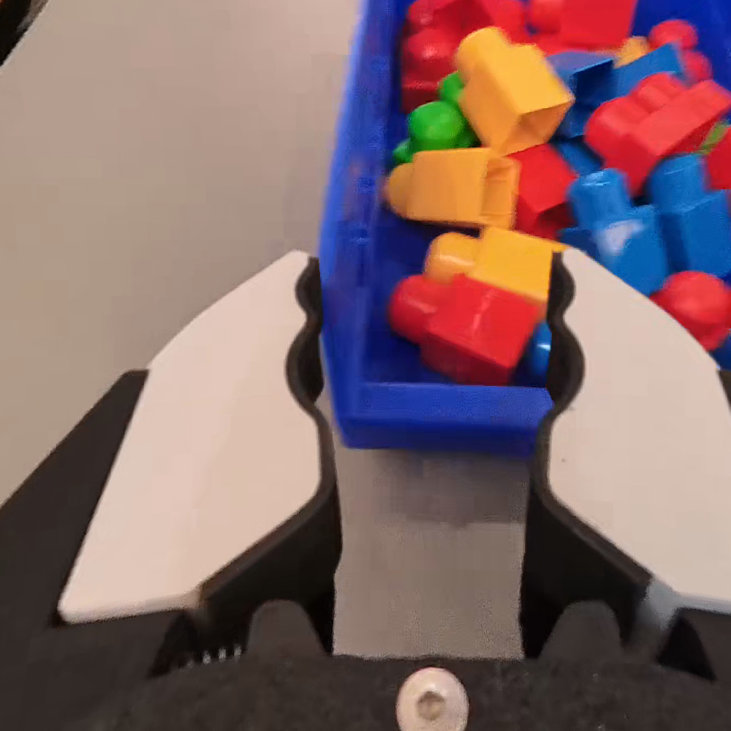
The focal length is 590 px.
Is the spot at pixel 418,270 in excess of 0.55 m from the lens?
Nope
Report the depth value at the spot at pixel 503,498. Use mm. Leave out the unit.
233
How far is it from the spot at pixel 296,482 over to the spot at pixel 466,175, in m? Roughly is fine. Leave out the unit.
0.20
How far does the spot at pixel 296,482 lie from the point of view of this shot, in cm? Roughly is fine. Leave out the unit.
8
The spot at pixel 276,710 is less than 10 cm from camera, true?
Yep
